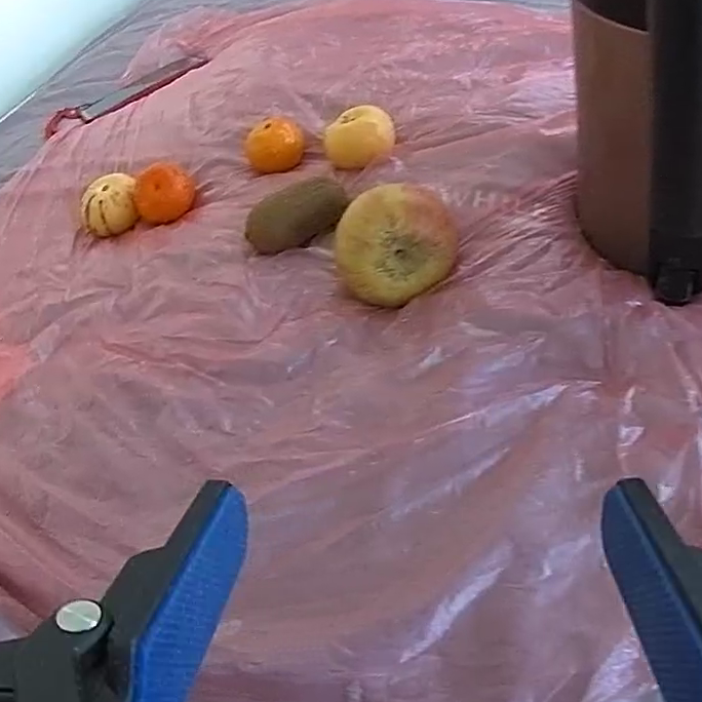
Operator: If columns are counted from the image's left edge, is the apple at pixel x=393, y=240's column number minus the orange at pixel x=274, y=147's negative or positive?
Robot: Positive.
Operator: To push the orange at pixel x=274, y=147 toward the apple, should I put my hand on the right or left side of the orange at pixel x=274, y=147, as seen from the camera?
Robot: Left.
